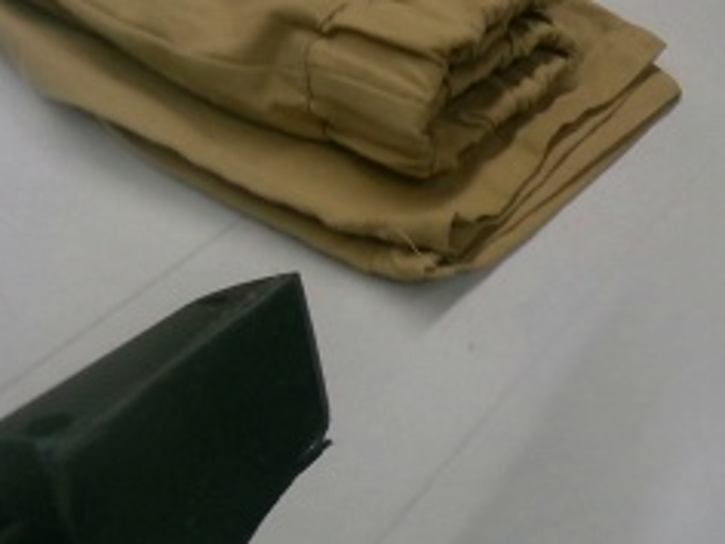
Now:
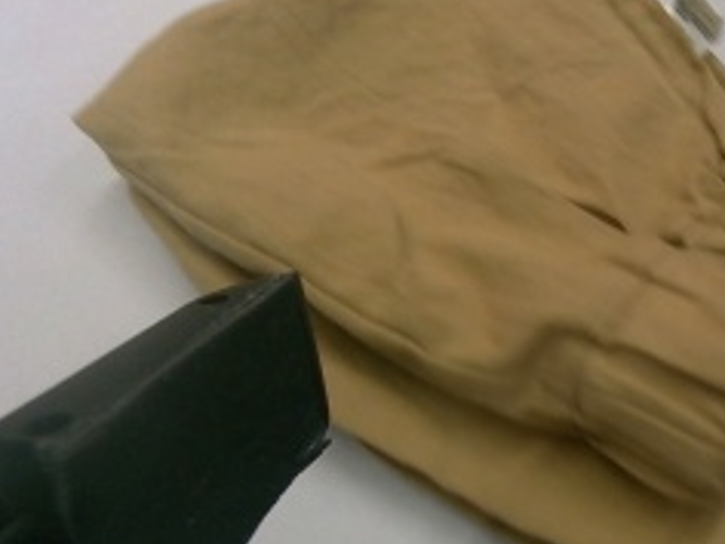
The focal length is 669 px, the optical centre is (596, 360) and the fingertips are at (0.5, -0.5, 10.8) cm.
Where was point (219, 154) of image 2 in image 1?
out of view
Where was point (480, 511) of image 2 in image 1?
[225, 182]
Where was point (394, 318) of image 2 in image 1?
[145, 19]
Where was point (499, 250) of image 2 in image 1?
out of view
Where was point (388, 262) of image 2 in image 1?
out of view
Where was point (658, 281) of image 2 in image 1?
out of view
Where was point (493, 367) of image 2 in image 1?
[232, 54]
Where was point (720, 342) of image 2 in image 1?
[419, 21]
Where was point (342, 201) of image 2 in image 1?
out of view
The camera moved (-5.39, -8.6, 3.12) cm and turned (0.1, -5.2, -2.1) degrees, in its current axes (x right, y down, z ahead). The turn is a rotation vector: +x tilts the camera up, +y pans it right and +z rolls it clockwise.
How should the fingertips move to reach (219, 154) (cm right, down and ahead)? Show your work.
Match in image 1: out of view, so can't triangulate
Depth by eye ~ 17.6 cm
Right of the camera = (x - centre x) * depth / focal length = (219 - 596) * 17.6 / 669 = -9.9 cm
Down from the camera = (y - centre y) * depth / focal length = (154 - 360) * 17.6 / 669 = -5.4 cm
From the fingertips = (right, down, depth) - fingertips = (-9.9, -5.4, 17.6) - (0.5, -0.5, 10.8) = (-10.4, -4.9, 6.8) cm
Between the fingers? no
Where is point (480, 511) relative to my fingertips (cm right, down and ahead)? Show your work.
Match in image 1: (225, 182)
Lens distortion: small
With the camera's turn undone = (225, 182) rotated by (-0.1, 5.2, 2.1) degrees = (307, 179)
Shift in y = 179 - 511 = -332 px
Pixels from centre = 179 - 360 = -181 px
Depth = (focal length * move down - pixels from centre * move ahead) / shift = (669 * (-8.6) - (-181) * 3.12) / (-332) = (-5753.4 - (-564.72)) / (-332) = -5188.68 / (-332) = 15.6 cm
Right of the camera = (x - centre x) * depth / focal length = (480 - 596) * 15.6 / 669 = -2.7 cm
Down from the camera = (y - centre y) * depth / focal length = (511 - 360) * 15.6 / 669 = 3.5 cm
From the fingertips = (right, down, depth) - fingertips = (-2.7, 3.5, 15.6) - (0.5, -0.5, 10.8) = (-3.2, 4.0, 4.8) cm
Between the fingers? no
